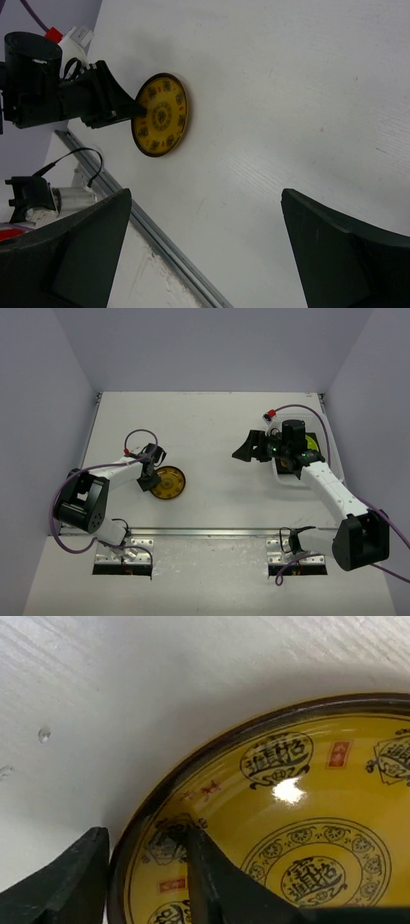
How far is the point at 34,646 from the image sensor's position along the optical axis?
12.1 centimetres

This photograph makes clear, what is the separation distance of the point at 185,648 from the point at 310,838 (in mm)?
71

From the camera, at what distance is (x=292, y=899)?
0.156 meters

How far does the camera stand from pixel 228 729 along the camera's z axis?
5.35 inches

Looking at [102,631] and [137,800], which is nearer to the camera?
[102,631]

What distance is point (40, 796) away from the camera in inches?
5.55

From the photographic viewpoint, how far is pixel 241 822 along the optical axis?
0.139 m

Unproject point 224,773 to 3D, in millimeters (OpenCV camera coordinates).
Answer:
(5, 1, 131)

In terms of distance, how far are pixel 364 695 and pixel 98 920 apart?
0.092 m

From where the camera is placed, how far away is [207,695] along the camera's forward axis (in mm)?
131

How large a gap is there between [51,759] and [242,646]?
6.7cm

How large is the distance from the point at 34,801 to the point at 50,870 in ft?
0.159

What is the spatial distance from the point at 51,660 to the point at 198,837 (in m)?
0.065

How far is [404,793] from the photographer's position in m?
0.140

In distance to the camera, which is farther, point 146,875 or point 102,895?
point 146,875

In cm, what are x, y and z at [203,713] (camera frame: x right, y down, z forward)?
(-0.1, -1.7, 13.3)

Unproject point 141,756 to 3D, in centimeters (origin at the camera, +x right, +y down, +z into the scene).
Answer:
(-2.0, -0.4, 13.8)

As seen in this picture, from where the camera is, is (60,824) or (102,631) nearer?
(102,631)

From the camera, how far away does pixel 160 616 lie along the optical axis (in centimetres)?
12.1

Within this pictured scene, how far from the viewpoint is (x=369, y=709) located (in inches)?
4.95

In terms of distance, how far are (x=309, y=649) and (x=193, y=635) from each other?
0.033 meters
